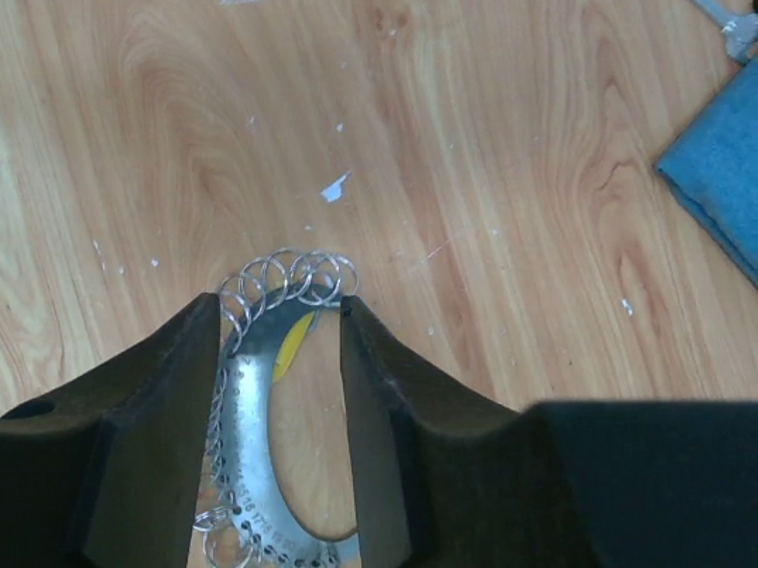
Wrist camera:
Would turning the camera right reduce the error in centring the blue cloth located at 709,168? yes
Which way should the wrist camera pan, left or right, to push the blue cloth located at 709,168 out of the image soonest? left
